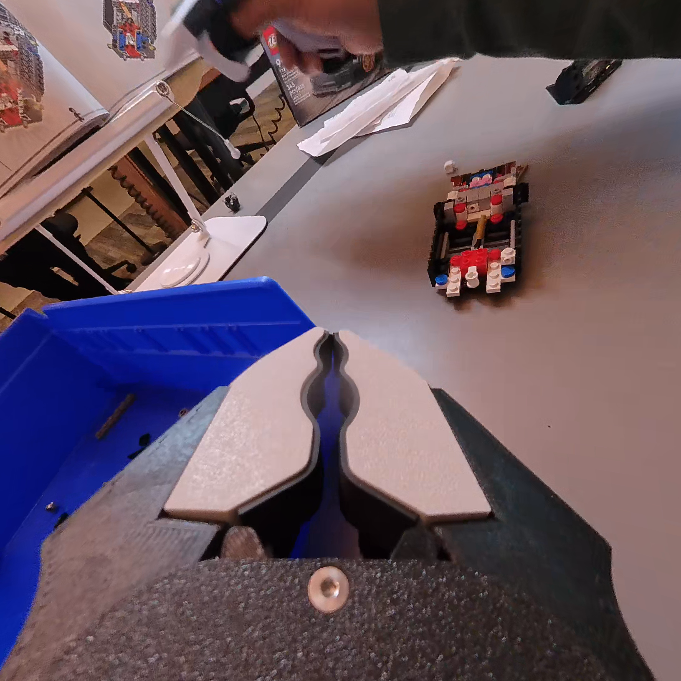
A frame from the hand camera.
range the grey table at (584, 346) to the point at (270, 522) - 7.4 in.
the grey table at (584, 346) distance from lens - 7.1 in.
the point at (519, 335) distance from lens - 7.9 in.
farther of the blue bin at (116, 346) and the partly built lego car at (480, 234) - The blue bin.
